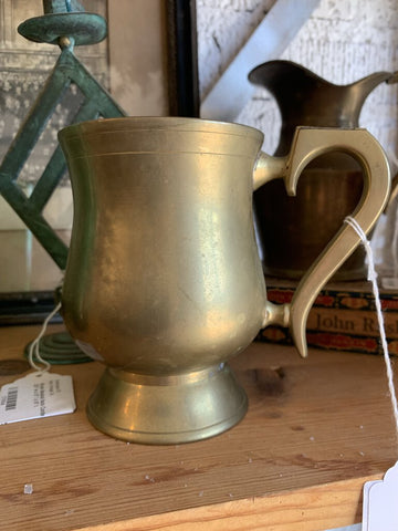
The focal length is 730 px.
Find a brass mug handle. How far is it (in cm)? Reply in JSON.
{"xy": [346, 233], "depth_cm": 30.6}
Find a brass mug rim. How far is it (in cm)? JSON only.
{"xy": [158, 123], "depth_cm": 27.7}
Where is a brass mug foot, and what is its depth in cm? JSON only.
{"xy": [167, 405], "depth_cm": 30.5}
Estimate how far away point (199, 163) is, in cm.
28.4
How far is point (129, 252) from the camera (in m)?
0.29
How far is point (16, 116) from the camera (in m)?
0.44
